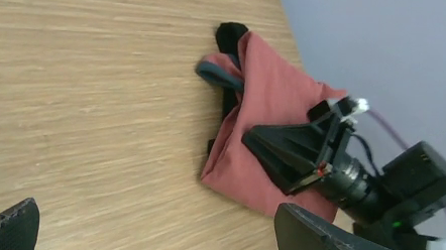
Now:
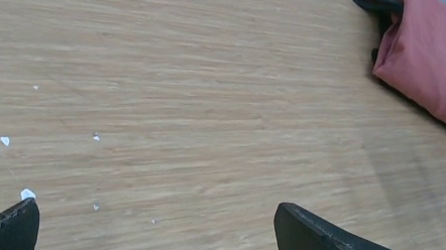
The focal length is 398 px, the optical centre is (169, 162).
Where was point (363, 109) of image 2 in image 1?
[182, 228]
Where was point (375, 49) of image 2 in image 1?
[211, 141]
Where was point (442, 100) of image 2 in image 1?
[270, 203]
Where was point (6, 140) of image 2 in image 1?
out of view
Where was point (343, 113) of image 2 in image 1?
[155, 244]
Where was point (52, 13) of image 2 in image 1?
out of view
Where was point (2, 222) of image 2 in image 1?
on the gripper
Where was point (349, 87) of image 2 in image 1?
[169, 203]
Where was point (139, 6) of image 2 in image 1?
out of view
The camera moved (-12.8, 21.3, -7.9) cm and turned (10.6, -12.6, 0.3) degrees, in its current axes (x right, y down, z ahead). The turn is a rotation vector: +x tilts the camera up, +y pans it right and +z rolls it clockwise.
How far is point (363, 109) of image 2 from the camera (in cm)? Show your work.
Same point in image 1: (182, 228)
Lens distortion: small
Corrected for the turn = (182, 228) rotated by (-10.6, 12.6, -0.3) degrees = (276, 311)
Disparity in y = 311 - 109 = 202 px
Pixels from centre = 311 - 162 = 149 px
Depth = (focal length · move down - pixels from centre · move ahead) / disparity = (398 · 21.3 - 149 · (-7.9)) / 202 = (8477.4 - (-1177.1)) / 202 = 9654.5 / 202 = 47.8 cm
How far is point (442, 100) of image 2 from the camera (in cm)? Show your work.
Same point in image 1: (270, 203)
Lens distortion: small
Corrected for the turn = (270, 203) rotated by (-10.6, 12.6, -0.3) degrees = (377, 286)
Disparity in y = 286 - 100 = 186 px
Pixels from centre = 286 - 162 = 124 px
Depth = (focal length · move down - pixels from centre · move ahead) / disparity = (398 · 21.3 - 124 · (-7.9)) / 186 = (8477.4 - (-979.6)) / 186 = 9457 / 186 = 50.8 cm
